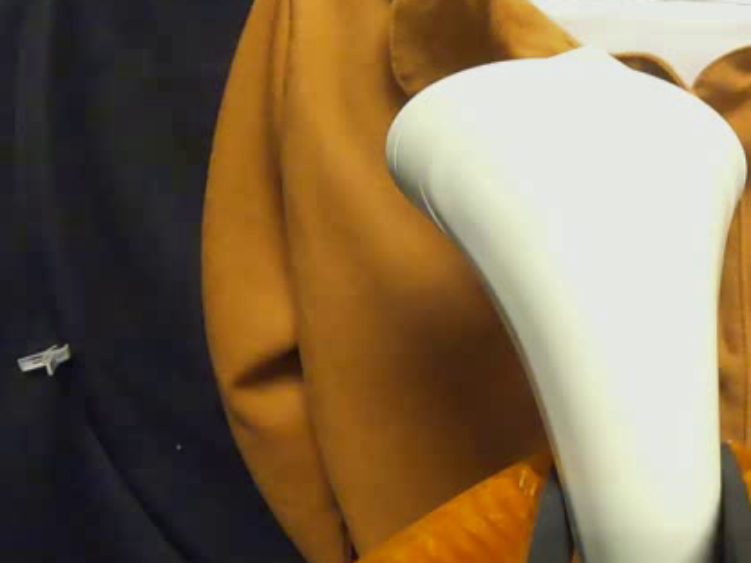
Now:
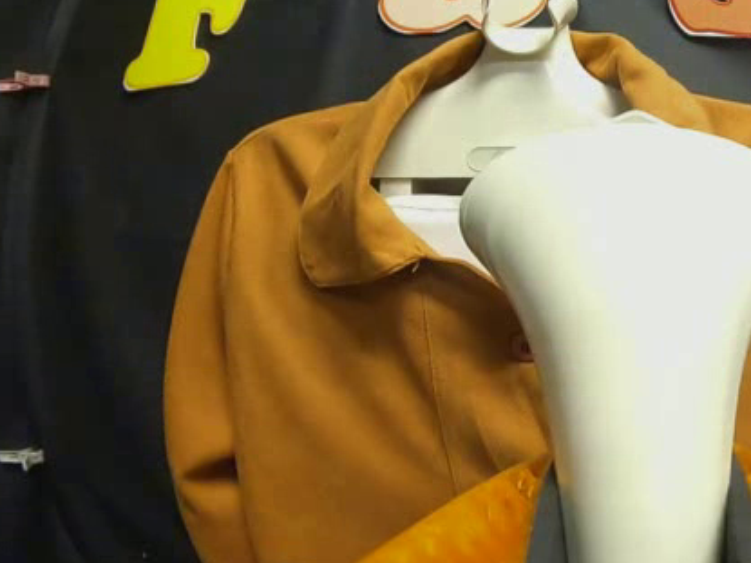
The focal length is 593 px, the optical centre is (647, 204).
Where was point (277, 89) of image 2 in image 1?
out of view
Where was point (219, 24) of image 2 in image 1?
out of view
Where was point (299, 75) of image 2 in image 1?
out of view
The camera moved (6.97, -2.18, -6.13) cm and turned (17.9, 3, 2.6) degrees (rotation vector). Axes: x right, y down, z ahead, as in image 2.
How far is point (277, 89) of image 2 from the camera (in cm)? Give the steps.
Match in image 1: out of view, so can't triangulate
Depth ≈ 68.9 cm
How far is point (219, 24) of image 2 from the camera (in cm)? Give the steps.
Match in image 1: out of view, so can't triangulate
Depth ≈ 68.6 cm
